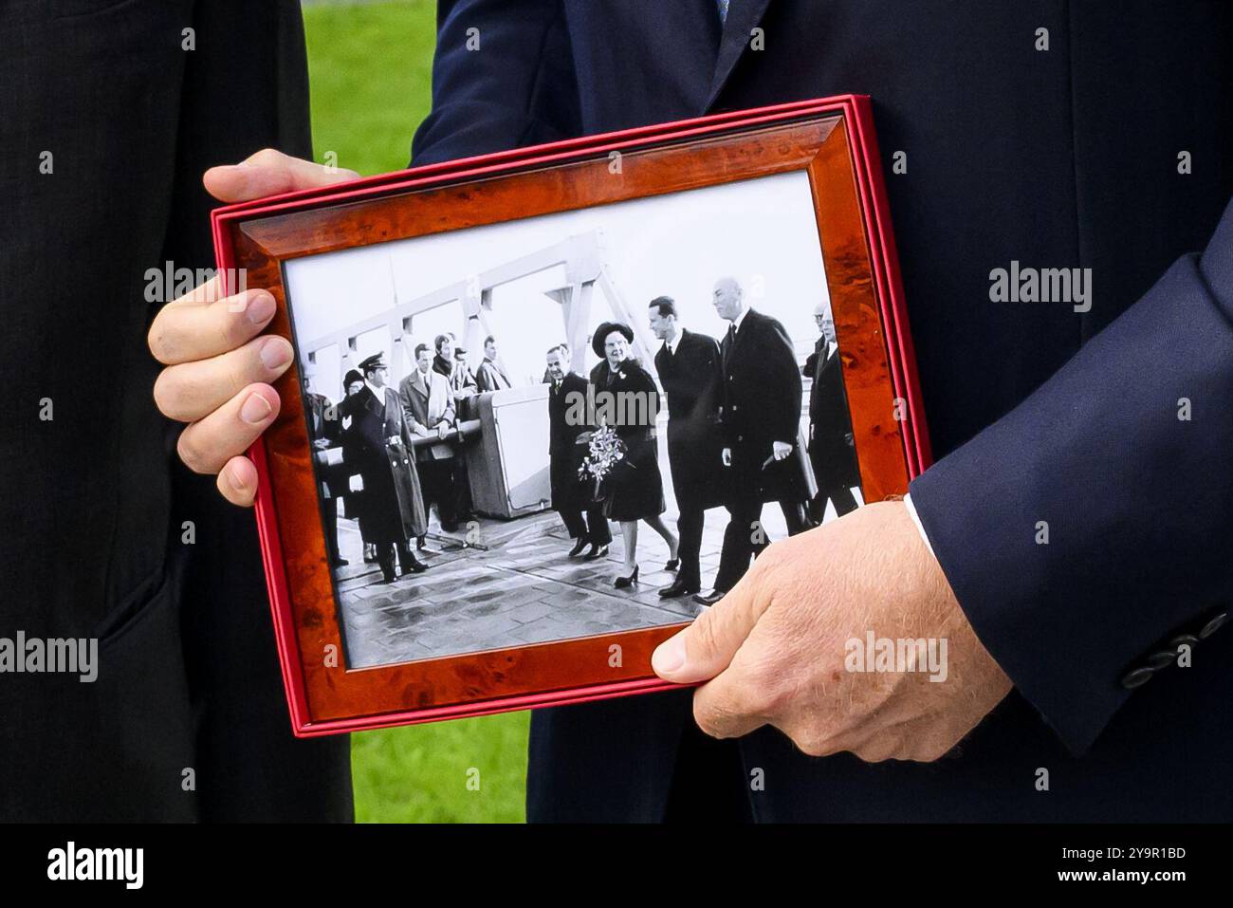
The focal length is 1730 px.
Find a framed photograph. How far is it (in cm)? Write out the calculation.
Position in the image: (563, 402)
Endpoints: (272, 590), (884, 205)
Size in the image = √((884 - 272)² + (590 - 205)²) = 723 px
Actual size ≈ 26.6 cm
Distance = focal length · actual size / size in the image = 1730 · 26.6 / 723 = 63.6 cm
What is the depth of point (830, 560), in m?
0.594
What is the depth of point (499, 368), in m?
0.643
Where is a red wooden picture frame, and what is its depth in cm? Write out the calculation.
Position in the image: (534, 194)
Endpoints: (272, 603), (870, 124)
Size in the image = √((870 - 272)² + (603 - 124)²) = 766 px
Actual size ≈ 27.9 cm
Distance = focal length · actual size / size in the image = 1730 · 27.9 / 766 = 63.0 cm
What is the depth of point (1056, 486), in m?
0.570
